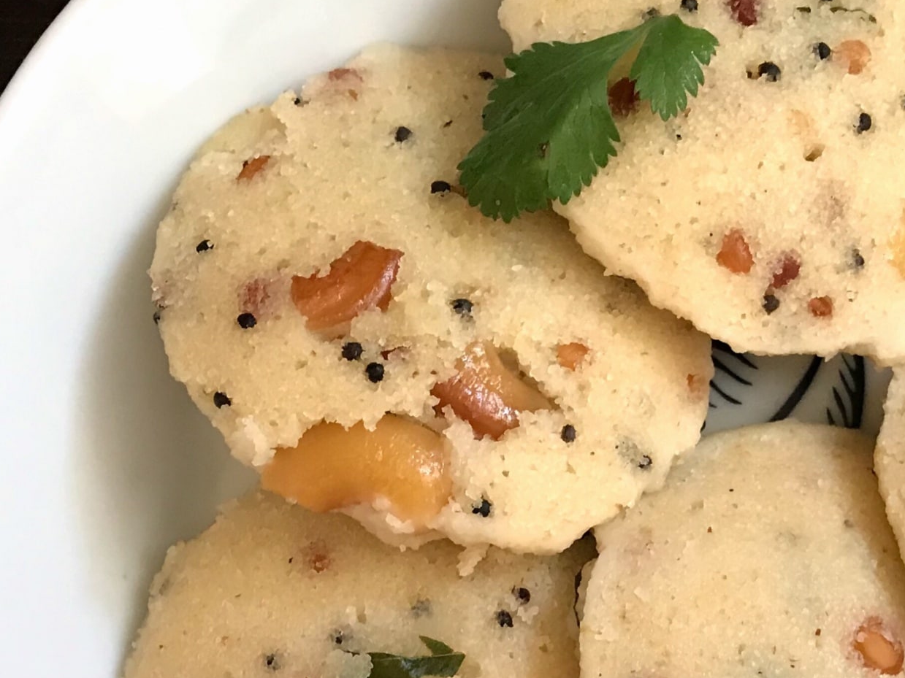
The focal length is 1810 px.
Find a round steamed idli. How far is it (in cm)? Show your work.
Position in the image: (412, 320)
Edges: (196, 159), (641, 490)
Size in the image = √((641 - 196)² + (490 - 159)²) = 555 px
True size ≈ 6.8 cm
Distance from the camera = focal length · true size / size in the image = 1810 · 6.8 / 555 = 22.2 cm
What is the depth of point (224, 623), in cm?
23.6
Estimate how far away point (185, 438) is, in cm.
25.1
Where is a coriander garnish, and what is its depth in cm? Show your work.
Position in the image: (575, 112)
Edges: (464, 190), (692, 26)
Size in the image = √((692 - 464)² + (190 - 26)²) = 281 px
True size ≈ 3.3 cm
Distance from the camera = focal length · true size / size in the image = 1810 · 3.3 / 281 = 21.3 cm
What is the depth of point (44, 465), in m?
0.23
